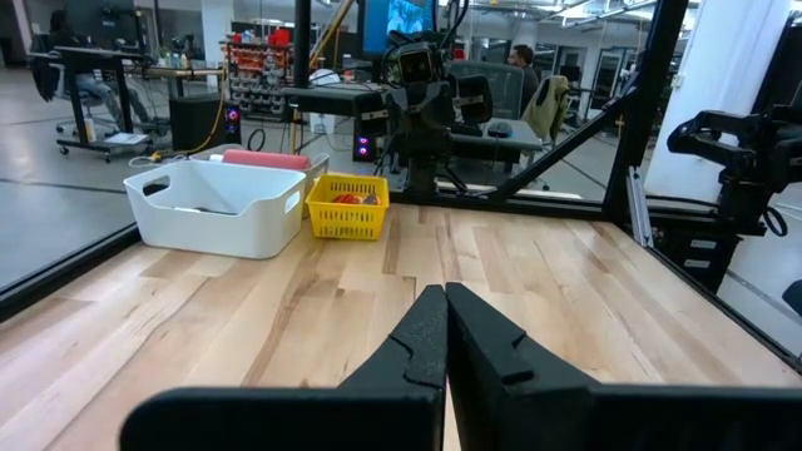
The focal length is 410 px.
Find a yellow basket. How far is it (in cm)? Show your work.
Location: (346, 221)
Opposite edges: (308, 205), (386, 209)
Span in pixels = √((386 - 308)² + (209 - 205)²) = 78 px
True span ≈ 10.6 cm
Depth = focal length × true span / span in pixels = 410 × 10.6 / 78 = 55.7 cm
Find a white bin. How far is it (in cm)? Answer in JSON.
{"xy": [198, 221], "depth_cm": 48.4}
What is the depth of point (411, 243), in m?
0.587
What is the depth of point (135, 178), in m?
0.515
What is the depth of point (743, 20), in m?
2.650
